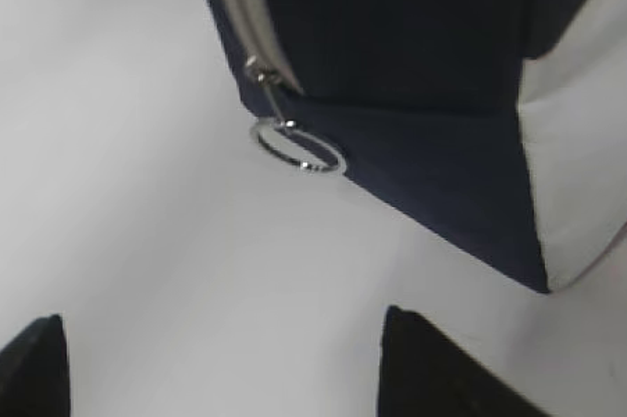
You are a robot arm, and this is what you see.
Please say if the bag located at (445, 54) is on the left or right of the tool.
right
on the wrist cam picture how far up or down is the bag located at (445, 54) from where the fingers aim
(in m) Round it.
0.05 m up
